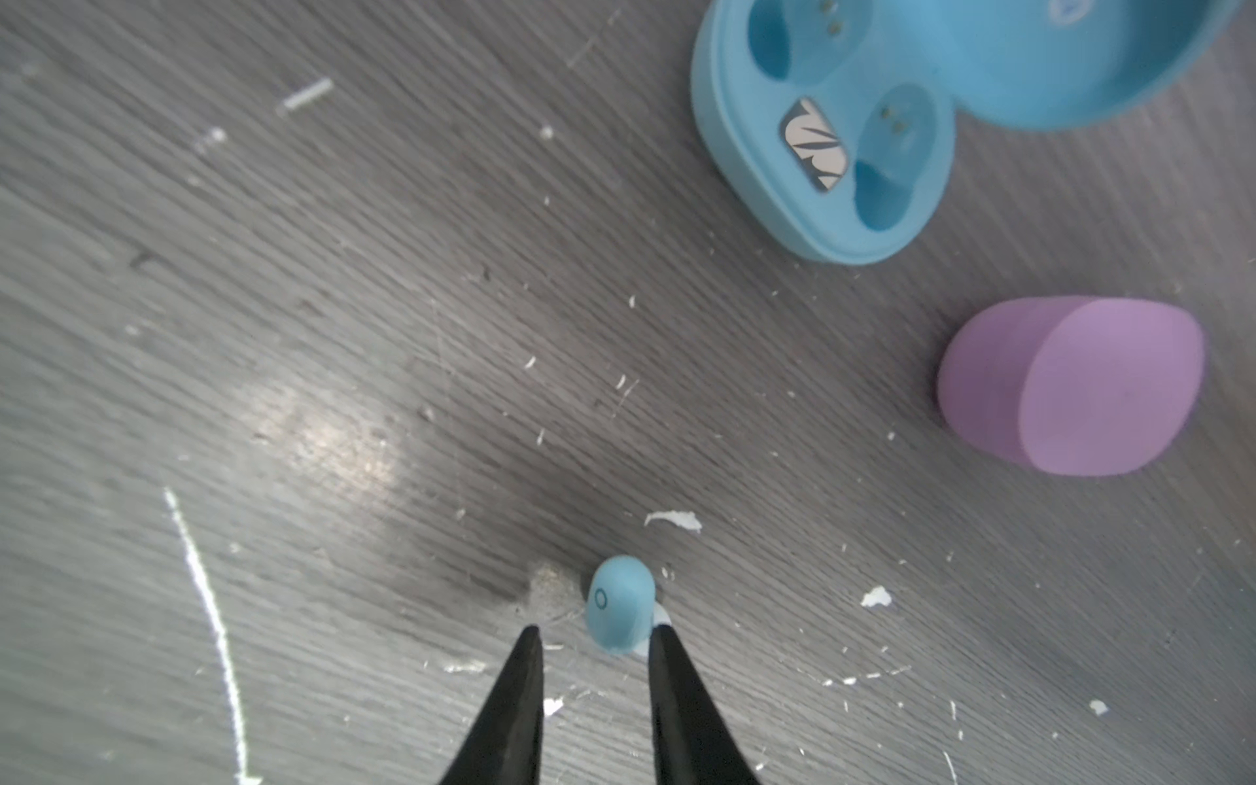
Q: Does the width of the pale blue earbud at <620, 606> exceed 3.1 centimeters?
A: No
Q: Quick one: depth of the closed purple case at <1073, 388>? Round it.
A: Approximately 10 centimeters.
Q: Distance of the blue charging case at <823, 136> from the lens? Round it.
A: I'd estimate 8 centimeters.
